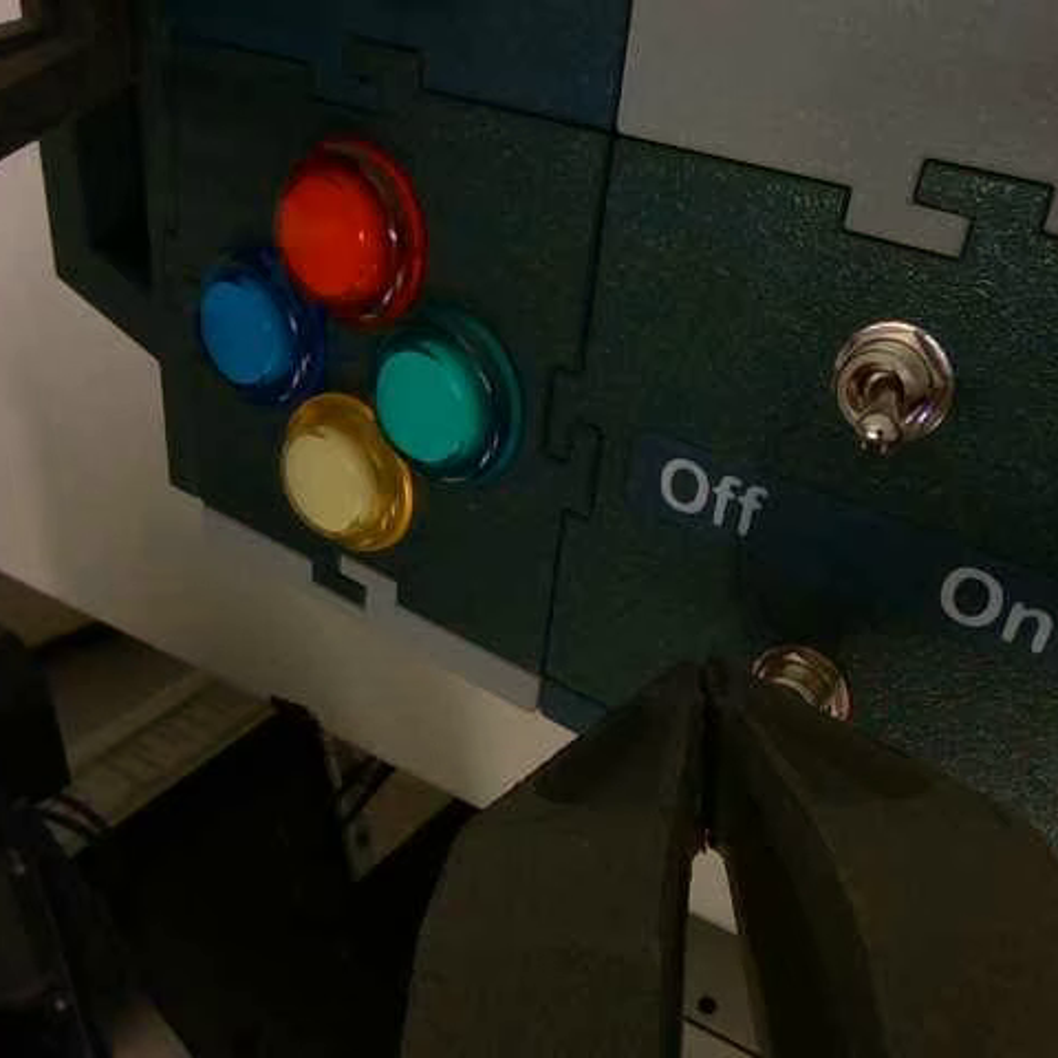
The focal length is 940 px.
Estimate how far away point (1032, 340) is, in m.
0.123
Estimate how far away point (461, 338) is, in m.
0.168
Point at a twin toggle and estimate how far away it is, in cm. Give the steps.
Position in the image: (887, 391)
Endpoints: (870, 324), (916, 438)
Size in the image = √((916 - 870)² + (438 - 324)²) = 123 px
Actual size ≈ 1.7 cm
Depth = focal length · actual size / size in the image = 940 · 1.7 / 123 = 13.0 cm
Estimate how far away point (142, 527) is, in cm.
37.4
